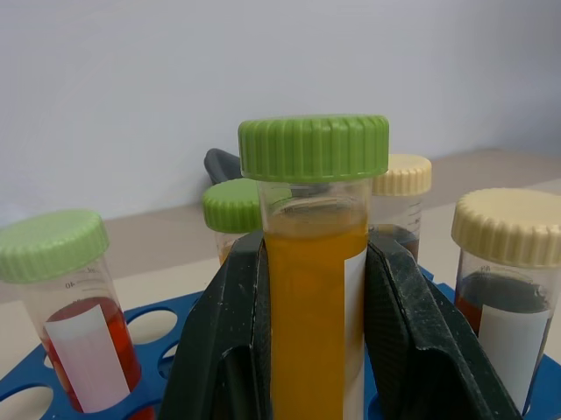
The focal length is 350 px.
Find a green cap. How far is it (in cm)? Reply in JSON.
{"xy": [316, 148], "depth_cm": 6.7}
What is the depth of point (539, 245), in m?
0.105
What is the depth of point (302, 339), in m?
0.080
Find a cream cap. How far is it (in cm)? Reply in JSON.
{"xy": [507, 227], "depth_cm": 10.9}
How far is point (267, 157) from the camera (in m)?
0.071
